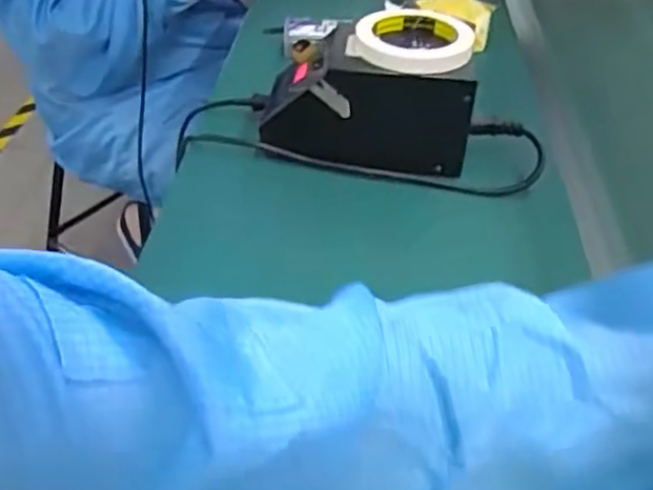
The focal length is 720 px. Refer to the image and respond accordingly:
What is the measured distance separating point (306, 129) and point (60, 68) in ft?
1.905

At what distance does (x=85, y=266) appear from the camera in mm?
297

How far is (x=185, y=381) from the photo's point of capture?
0.275 m

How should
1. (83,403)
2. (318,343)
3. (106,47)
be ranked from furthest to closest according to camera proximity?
1. (106,47)
2. (318,343)
3. (83,403)

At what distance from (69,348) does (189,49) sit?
929 mm

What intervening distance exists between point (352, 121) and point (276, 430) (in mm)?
396

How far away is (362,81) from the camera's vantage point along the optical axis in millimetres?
609

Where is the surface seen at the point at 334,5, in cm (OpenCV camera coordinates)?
(1.2, -34.9, 102.1)

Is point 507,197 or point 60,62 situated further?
point 60,62

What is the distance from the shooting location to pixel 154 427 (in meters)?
0.278

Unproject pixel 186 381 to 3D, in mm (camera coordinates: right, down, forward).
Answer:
(-53, 50, 275)

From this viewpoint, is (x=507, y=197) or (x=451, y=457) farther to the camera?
(x=507, y=197)

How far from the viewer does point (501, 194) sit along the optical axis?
65.4cm

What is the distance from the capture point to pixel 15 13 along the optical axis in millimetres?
983

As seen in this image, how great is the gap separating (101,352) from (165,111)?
0.868m

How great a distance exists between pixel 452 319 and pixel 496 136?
1.156 feet

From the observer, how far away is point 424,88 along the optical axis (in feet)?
1.987

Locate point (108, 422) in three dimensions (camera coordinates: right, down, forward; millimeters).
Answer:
(-81, 65, 273)

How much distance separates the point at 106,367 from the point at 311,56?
1.536ft

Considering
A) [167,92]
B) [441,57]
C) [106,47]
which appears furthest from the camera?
[167,92]

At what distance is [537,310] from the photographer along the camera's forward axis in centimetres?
37.4

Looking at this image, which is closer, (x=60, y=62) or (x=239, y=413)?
(x=239, y=413)

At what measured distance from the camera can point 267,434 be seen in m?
0.281
